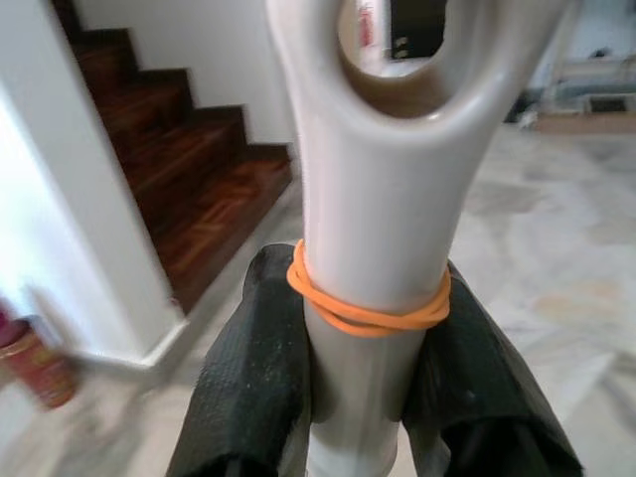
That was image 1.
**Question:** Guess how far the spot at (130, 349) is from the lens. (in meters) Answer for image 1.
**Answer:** 0.932 m.

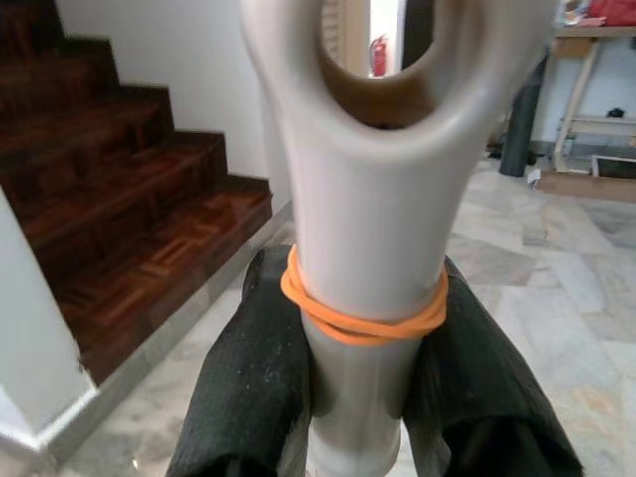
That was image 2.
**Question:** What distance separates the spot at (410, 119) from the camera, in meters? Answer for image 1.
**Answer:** 0.069 m.

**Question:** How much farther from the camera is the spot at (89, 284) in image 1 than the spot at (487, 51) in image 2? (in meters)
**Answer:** 0.778 m.

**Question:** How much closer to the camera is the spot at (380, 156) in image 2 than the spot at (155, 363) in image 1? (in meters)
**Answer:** 0.880 m.

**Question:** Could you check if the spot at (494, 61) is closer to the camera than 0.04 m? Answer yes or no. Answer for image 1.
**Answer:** No.

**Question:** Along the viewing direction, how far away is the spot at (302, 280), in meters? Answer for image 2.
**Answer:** 0.061 m.

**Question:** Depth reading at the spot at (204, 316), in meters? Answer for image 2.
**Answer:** 1.192 m.

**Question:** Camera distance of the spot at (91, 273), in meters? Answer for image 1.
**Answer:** 0.817 m.

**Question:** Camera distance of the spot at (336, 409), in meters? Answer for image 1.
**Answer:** 0.072 m.

